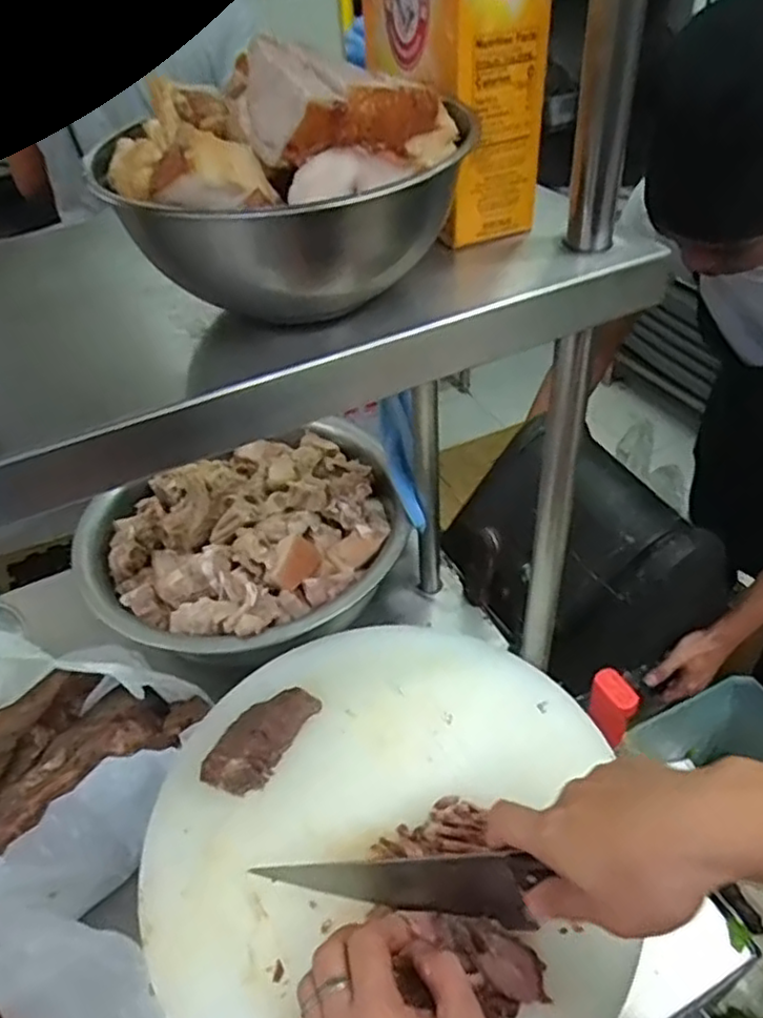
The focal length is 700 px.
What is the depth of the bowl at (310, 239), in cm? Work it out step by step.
Endpoints: (83, 163), (478, 135)
Real size ≈ 17.6 cm
Size in pixels = √((478 − 83)² + (163 − 135)²) = 396 px
Depth = focal length × real size / size in pixels = 700 × 17.6 / 396 = 31.1 cm
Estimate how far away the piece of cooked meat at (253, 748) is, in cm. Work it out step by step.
Endpoints: (298, 687), (222, 790)
Real size ≈ 10.3 cm
Size in pixels = √((298 − 222)² + (790 − 687)²) = 128 px
Depth = focal length × real size / size in pixels = 700 × 10.3 / 128 = 56.3 cm
